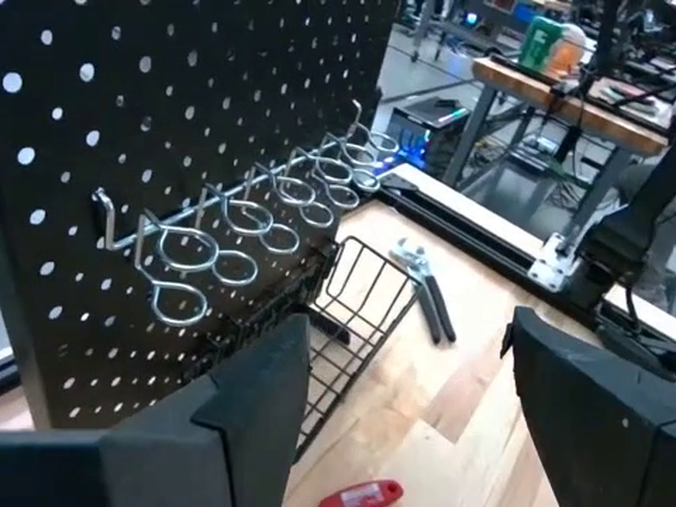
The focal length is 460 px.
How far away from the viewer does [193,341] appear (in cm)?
33.0

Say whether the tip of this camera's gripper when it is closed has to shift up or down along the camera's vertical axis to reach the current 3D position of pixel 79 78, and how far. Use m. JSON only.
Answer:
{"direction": "up", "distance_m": 0.082}

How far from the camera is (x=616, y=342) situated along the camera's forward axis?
609mm

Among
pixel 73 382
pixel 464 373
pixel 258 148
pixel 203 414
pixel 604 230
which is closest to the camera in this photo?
pixel 203 414

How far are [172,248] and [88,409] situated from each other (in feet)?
0.339

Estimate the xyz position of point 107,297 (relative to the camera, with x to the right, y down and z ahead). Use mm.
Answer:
(-113, 22, 234)

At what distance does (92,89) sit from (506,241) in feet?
2.250

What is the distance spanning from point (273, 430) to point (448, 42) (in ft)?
17.809

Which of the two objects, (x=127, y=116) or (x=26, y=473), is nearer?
(x=26, y=473)

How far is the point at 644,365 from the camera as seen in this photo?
59.0 cm

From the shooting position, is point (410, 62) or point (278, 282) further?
point (410, 62)

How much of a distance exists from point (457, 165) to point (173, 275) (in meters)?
1.927

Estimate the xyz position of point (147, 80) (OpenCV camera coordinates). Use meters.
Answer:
(-0.078, -0.071, 0.194)

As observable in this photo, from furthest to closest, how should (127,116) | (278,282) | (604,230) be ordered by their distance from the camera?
(604,230), (278,282), (127,116)

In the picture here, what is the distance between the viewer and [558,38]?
76.55 inches

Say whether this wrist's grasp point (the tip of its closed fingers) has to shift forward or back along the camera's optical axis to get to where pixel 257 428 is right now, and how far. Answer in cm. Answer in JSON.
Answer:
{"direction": "back", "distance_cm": 3.8}

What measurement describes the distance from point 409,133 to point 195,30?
1917mm

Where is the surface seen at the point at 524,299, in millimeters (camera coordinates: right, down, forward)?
(282, 69, 669)

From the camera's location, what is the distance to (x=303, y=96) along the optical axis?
0.994ft

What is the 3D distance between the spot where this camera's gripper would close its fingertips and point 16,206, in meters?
0.152

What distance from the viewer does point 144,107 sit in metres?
0.200

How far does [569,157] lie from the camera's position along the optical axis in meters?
3.169

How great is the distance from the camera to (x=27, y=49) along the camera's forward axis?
150mm

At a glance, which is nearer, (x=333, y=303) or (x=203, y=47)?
(x=203, y=47)

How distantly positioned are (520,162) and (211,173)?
293.4 centimetres

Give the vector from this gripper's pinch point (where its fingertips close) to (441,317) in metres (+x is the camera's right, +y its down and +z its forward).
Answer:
(0.114, 0.062, 0.466)

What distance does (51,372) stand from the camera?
0.225m
